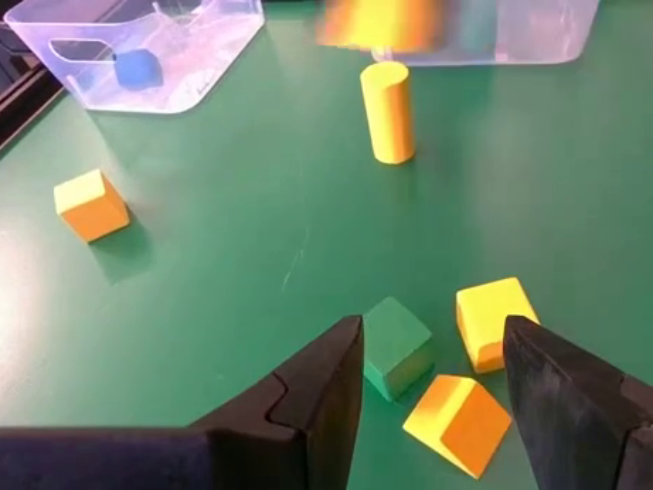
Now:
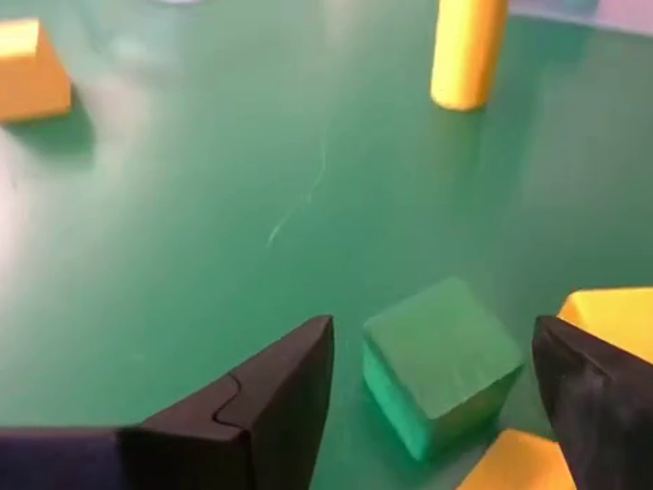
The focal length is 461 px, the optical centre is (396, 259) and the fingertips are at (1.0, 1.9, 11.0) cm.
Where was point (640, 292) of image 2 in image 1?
[496, 286]
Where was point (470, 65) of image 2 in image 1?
[394, 131]
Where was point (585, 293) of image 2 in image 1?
[464, 291]
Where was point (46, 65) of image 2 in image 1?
[111, 199]
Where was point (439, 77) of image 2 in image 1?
[376, 142]
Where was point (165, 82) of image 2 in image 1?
[185, 184]
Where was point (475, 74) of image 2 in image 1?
[399, 136]
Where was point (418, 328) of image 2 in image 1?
[373, 329]
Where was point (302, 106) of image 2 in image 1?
[285, 182]
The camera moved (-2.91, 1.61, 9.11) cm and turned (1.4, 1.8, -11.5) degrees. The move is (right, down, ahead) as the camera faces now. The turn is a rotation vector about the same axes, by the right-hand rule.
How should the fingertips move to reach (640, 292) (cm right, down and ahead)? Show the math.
Match in image 1: (496, 286)
Lens distortion: small
Corrected for the turn = (496, 286) rotated by (-1.4, -1.8, 11.5) degrees = (473, 315)
Shift in x = 473 - 640 = -167 px
Pixels from centre = 473 - 396 = 77 px
Depth = (focal length * move right - pixels from centre * move ahead) / shift = (461 * (-2.91) - 77 * 9.11) / (-167) = (-1341.51 - 701.47) / (-167) = -2042.98 / (-167) = 12.2 cm
Right of the camera = (x - centre x) * depth / focal length = (640 - 396) * 12.2 / 461 = 6.5 cm
Down from the camera = (y - centre y) * depth / focal length = (292 - 259) * 12.2 / 461 = 0.9 cm
Offset = (right, down, depth) - fingertips = (6.5, 0.9, 12.2) - (1.0, 1.9, 11.0) = (5.5, -1.0, 1.2) cm
Between the fingers? no
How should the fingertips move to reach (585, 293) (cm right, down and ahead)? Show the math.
Match in image 1: (464, 291)
Lens distortion: small
Corrected for the turn = (464, 291) rotated by (-1.4, -1.8, 11.5) degrees = (441, 314)
Shift in x = 441 - 585 = -144 px
Pixels from centre = 441 - 396 = 45 px
Depth = (focal length * move right - pixels from centre * move ahead) / shift = (461 * (-2.91) - 45 * 9.11) / (-144) = (-1341.51 - 409.95) / (-144) = -1751.46 / (-144) = 12.2 cm
Right of the camera = (x - centre x) * depth / focal length = (585 - 396) * 12.2 / 461 = 5.0 cm
Down from the camera = (y - centre y) * depth / focal length = (293 - 259) * 12.2 / 461 = 0.9 cm
Offset = (right, down, depth) - fingertips = (5.0, 0.9, 12.2) - (1.0, 1.9, 11.0) = (4.0, -1.0, 1.2) cm
Between the fingers? no
